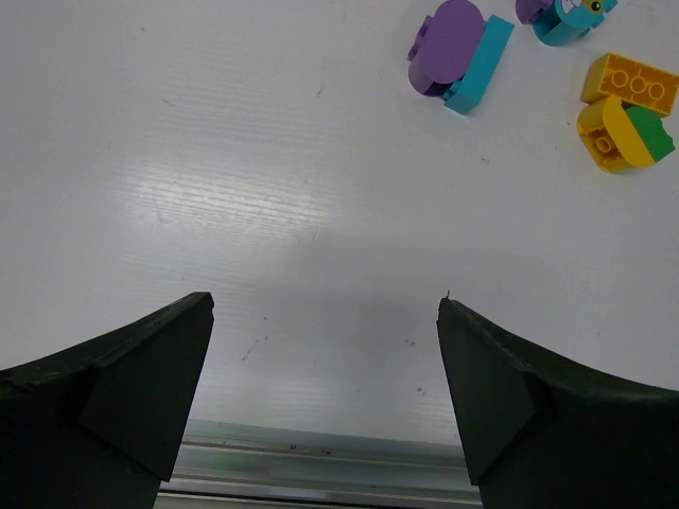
In this image, the depth of the metal rail located at (317, 467) is roughly 34 cm.
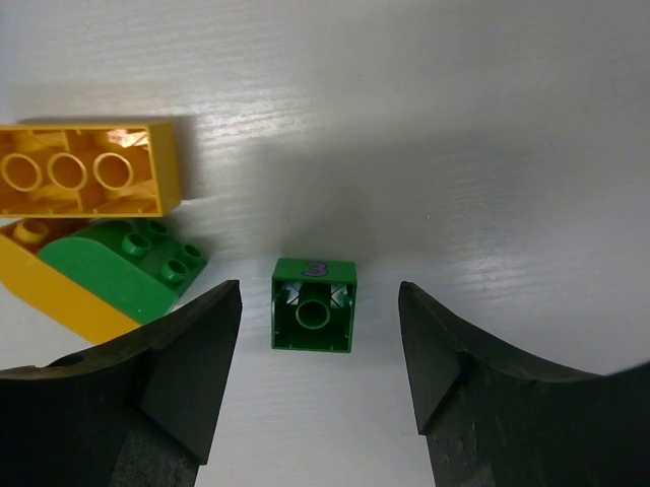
In this image, the depth of the small green brick located at (313, 303) is roughly 15 cm.
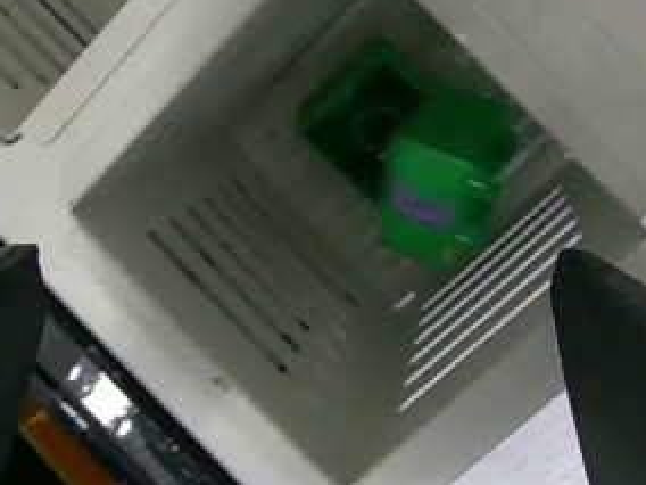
In this image, the depth of the green lego located at (417, 167) is roughly 22 cm.
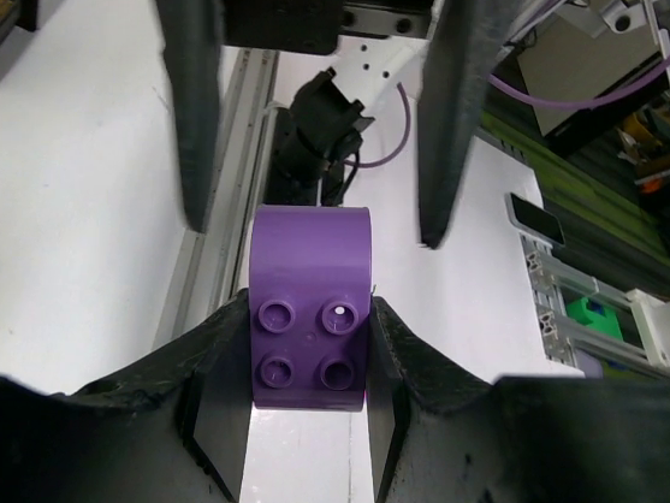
In this image, the depth of the purple lego located at (309, 320) is roughly 13 cm.
